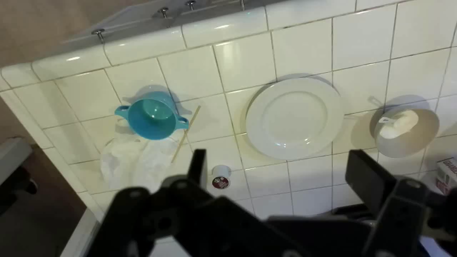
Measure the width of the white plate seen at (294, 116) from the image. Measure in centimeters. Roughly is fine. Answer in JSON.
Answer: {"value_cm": 21}
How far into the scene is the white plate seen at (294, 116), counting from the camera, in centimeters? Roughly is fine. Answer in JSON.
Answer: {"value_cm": 58}
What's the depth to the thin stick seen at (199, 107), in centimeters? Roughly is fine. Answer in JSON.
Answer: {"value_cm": 58}
